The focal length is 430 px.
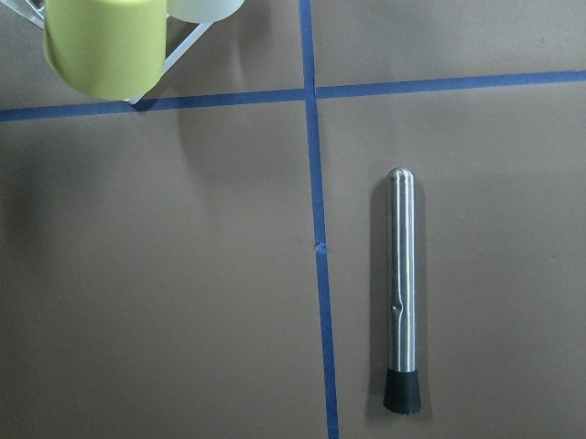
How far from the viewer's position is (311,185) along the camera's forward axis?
14.69 inches

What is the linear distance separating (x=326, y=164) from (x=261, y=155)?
0.057m

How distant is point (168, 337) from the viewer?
14.93 inches

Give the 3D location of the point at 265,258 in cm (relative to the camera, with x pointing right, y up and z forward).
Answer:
(-2.4, -3.2, 37.6)

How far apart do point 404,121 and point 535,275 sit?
18.2 centimetres

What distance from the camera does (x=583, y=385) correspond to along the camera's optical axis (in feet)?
1.271

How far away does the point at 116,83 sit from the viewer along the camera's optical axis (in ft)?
0.876

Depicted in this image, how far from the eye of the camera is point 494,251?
379mm

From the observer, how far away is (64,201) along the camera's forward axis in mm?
371

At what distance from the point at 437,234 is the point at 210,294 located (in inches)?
8.19

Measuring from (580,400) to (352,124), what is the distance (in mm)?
327

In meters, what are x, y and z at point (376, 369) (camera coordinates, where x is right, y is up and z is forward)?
(0.075, -0.133, 0.384)

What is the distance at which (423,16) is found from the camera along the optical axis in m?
0.366

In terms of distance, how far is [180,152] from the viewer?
0.370 meters

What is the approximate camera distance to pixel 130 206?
0.372m

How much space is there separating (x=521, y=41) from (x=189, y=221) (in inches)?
12.97

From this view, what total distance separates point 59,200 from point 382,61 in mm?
306

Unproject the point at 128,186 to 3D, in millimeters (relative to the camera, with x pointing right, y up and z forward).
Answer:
(-143, 31, 371)
